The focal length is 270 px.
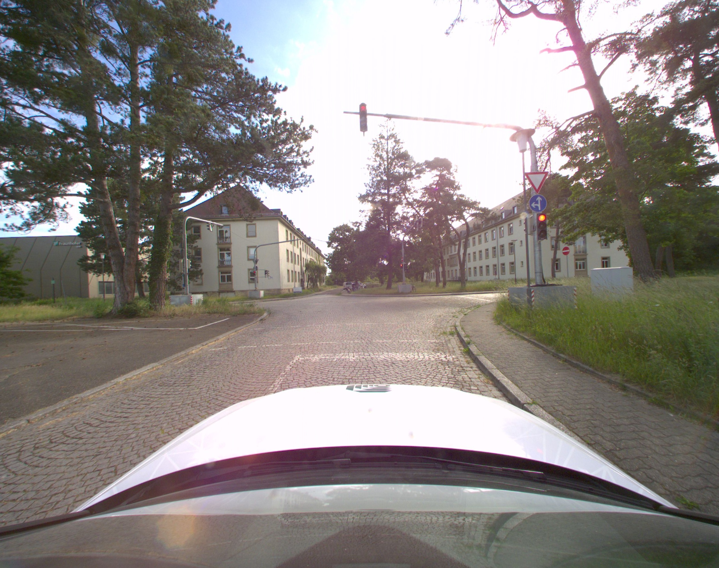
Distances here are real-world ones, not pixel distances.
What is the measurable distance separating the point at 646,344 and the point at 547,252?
1887 inches

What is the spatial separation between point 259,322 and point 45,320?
36.2 feet

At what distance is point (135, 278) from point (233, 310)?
215 inches

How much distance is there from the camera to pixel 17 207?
9255 mm

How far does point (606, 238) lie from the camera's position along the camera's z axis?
19487mm

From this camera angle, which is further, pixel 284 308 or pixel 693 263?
pixel 693 263

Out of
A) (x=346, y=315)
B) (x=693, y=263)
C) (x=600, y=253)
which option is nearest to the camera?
(x=346, y=315)

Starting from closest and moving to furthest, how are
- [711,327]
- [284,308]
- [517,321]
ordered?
1. [711,327]
2. [517,321]
3. [284,308]

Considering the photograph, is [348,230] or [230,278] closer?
[230,278]

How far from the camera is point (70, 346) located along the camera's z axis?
23.6ft

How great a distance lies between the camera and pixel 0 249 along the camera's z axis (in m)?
29.0

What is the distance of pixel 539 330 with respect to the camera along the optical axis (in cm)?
583

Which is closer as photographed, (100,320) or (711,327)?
(711,327)

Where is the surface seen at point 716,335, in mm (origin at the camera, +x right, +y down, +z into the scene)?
(4319, 643, 3298)

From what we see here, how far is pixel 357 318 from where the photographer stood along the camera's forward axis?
1136 cm

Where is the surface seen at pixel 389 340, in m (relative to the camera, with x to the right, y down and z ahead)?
(0.65, 1.50, 6.96)

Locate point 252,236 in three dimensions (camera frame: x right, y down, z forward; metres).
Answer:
(-17.28, -6.95, 41.26)

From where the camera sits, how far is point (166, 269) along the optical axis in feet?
50.0

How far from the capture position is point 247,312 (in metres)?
13.7

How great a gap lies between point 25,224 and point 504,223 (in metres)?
57.7

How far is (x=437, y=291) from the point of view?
2996cm

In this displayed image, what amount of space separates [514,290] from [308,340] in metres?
7.10

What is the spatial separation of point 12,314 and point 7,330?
26.1 feet
